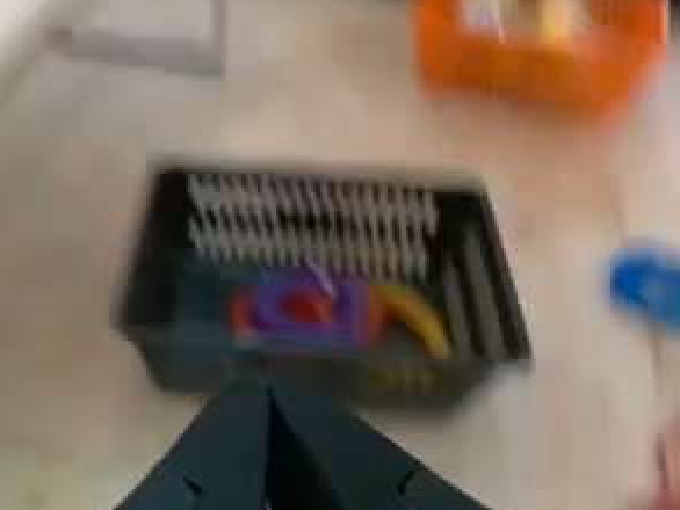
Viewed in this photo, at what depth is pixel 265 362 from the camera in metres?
0.295

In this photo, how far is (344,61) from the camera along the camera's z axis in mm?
583

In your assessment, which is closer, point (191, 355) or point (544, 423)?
point (191, 355)

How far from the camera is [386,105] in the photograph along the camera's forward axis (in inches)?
21.28

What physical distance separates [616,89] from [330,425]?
0.472 metres

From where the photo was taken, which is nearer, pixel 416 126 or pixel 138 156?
pixel 138 156

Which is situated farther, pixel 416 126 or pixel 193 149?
pixel 416 126

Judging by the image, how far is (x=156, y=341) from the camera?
0.282 m

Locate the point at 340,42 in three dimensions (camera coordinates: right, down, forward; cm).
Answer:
(-0.3, -16.8, 60.6)

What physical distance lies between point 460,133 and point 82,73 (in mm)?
272

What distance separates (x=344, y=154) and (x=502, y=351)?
0.213 metres

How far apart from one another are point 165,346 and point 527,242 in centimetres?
23.5

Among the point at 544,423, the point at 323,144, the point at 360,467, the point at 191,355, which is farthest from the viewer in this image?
the point at 323,144

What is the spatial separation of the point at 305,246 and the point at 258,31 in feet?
0.944

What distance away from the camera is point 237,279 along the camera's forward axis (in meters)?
0.382

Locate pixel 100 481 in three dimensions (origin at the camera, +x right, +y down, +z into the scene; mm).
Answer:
(-97, 92, 291)

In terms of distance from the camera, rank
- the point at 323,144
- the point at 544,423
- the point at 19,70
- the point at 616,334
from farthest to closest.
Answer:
1. the point at 323,144
2. the point at 616,334
3. the point at 544,423
4. the point at 19,70

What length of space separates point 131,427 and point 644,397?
0.230 metres

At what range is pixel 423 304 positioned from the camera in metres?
0.387

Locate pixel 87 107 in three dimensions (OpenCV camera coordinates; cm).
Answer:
(-17.4, -10.2, 49.8)

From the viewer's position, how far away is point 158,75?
1.773 feet

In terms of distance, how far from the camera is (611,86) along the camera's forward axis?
51.0cm

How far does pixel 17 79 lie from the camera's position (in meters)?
0.246
